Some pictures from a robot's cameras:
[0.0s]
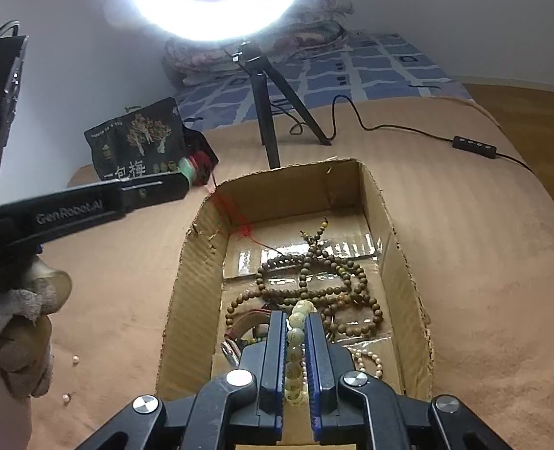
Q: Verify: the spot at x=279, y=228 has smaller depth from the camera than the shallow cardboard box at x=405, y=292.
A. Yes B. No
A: B
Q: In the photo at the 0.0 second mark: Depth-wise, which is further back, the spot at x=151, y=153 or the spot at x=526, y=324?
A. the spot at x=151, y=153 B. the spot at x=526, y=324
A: A
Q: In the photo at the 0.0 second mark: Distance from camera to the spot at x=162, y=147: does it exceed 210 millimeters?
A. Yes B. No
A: A
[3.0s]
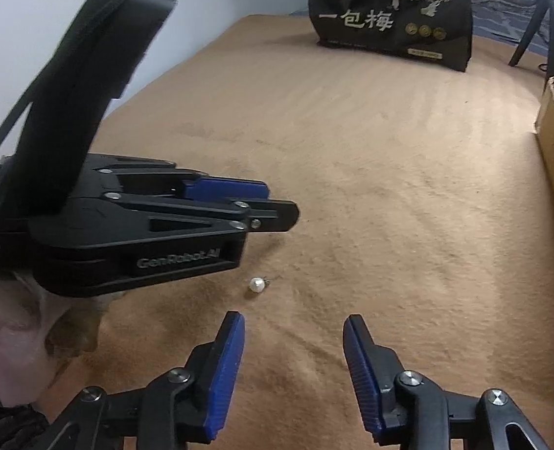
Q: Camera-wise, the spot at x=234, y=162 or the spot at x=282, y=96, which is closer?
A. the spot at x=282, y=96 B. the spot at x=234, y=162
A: B
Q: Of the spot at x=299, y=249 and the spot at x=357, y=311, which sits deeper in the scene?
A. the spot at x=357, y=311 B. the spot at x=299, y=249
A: B
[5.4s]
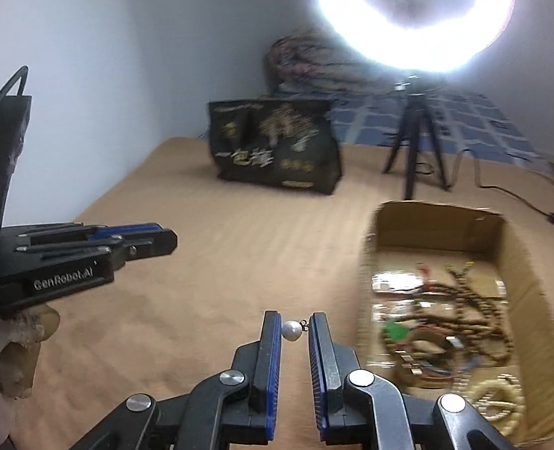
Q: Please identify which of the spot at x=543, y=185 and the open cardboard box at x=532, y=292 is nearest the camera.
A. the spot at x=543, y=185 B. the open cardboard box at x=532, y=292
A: B
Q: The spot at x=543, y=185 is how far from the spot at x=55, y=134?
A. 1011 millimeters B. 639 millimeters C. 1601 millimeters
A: A
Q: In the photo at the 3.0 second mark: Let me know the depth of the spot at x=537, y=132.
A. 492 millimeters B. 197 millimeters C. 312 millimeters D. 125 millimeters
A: B
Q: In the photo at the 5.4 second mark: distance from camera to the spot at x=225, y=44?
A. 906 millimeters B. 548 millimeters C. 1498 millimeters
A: A
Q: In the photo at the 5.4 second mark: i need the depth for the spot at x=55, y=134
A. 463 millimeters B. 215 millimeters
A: A
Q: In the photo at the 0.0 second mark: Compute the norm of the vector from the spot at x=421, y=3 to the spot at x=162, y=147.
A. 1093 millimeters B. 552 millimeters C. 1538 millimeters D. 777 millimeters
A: C
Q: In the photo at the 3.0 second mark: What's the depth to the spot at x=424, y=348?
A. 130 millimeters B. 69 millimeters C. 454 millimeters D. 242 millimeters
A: A
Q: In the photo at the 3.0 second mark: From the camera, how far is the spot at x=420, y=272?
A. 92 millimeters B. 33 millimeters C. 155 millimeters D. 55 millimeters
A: C
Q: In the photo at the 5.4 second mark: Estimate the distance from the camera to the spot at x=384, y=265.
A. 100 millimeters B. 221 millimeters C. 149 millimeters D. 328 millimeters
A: D
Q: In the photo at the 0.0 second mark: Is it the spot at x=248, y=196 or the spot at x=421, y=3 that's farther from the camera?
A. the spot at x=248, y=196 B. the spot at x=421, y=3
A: B
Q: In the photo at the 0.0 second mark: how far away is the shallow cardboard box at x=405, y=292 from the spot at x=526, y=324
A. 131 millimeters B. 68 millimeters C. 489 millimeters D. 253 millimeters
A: A
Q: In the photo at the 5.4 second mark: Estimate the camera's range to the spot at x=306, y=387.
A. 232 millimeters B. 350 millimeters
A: A
